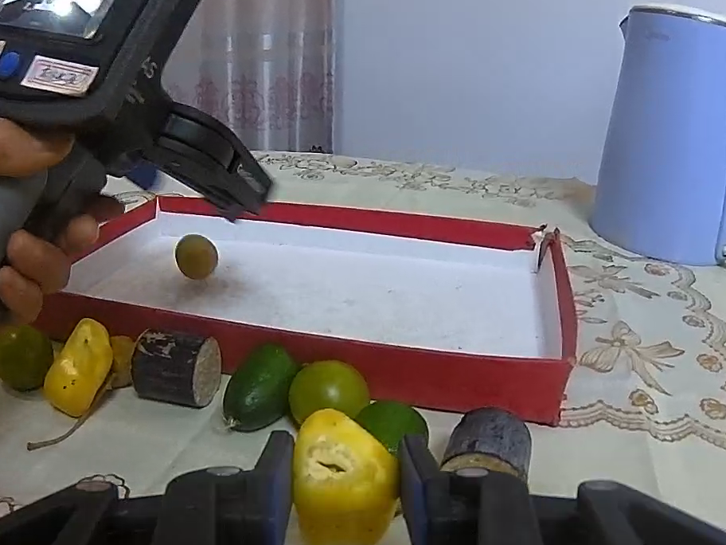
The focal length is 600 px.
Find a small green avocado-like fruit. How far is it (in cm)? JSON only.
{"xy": [262, 399], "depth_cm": 25.5}
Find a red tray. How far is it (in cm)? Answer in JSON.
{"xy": [443, 371], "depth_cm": 26.5}
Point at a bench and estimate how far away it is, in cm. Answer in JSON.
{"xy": [722, 472], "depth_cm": 23.0}
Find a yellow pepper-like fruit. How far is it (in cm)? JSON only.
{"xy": [344, 487], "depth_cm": 12.3}
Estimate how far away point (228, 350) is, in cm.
28.9
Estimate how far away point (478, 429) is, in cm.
21.6
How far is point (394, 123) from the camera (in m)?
1.430
